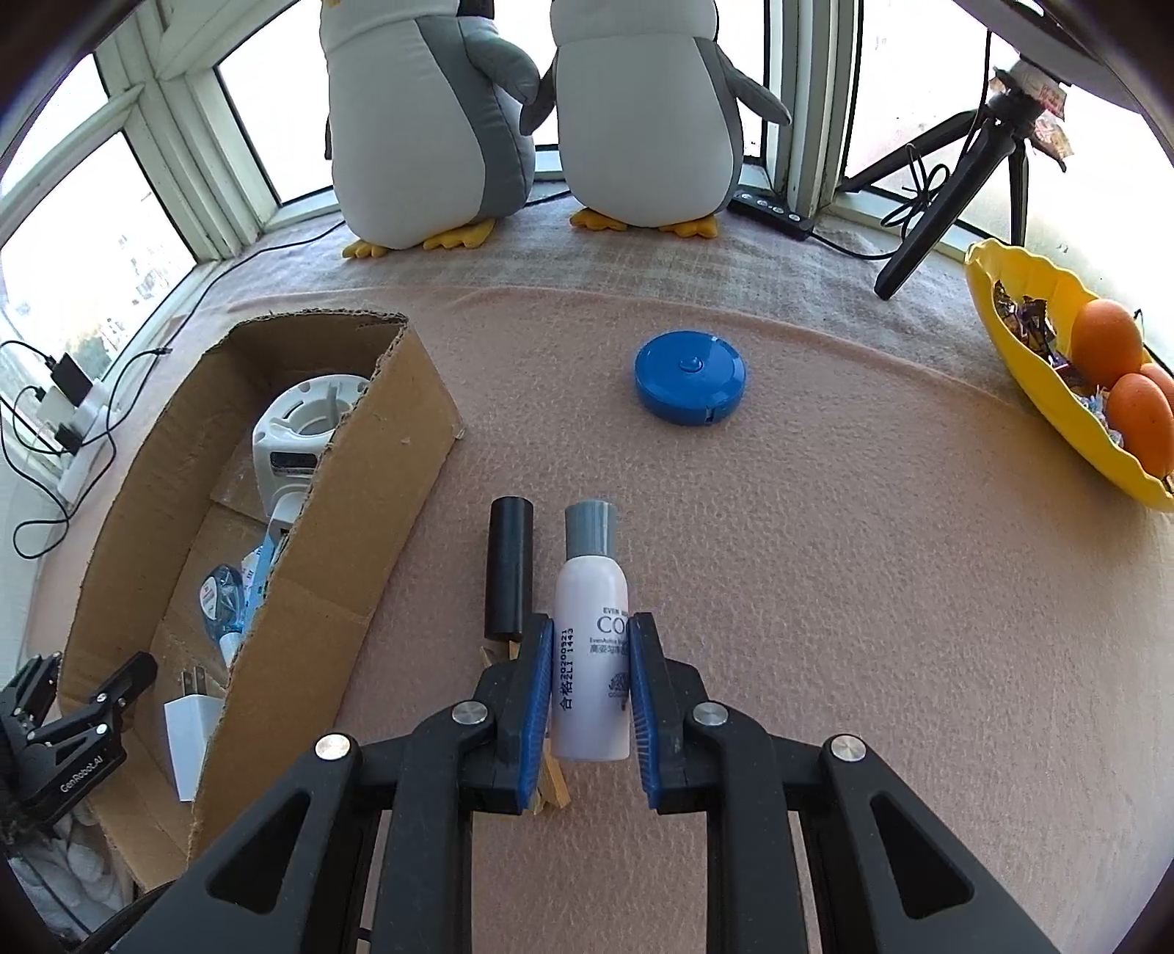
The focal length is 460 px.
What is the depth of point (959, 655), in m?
0.127
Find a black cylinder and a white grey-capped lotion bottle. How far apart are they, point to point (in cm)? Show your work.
Black cylinder: at (511, 514), depth ≈ 16.3 cm
White grey-capped lotion bottle: at (588, 713), depth ≈ 10.4 cm
Gap in the image plane ≈ 5.6 cm
Depth gap = 16.3 − 10.4 = 5.9 cm
Straight-line distance = √(gap in the image plane² + depth gap²) = √(5.6² + 5.9²) = 8.1 cm
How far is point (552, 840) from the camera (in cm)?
12.1
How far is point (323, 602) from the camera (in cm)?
12.8
